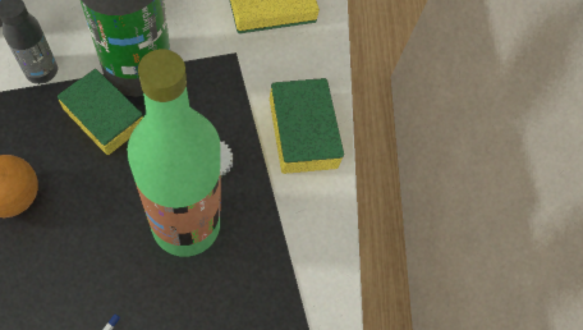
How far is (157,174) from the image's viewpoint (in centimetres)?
42.6

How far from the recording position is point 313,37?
2.456 ft

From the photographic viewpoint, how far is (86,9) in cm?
54.8

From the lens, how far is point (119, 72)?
632 mm

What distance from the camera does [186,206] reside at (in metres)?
0.472

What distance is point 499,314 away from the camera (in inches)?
35.33

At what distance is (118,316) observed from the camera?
1.856 ft

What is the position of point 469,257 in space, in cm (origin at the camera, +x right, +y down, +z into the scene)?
(29.1, 15.2, 100.7)

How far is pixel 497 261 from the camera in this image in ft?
2.975

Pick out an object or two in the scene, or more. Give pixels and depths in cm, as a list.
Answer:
- sponge (272,1): 73.3 cm

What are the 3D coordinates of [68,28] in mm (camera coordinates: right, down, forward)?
(-297, -181, 712)
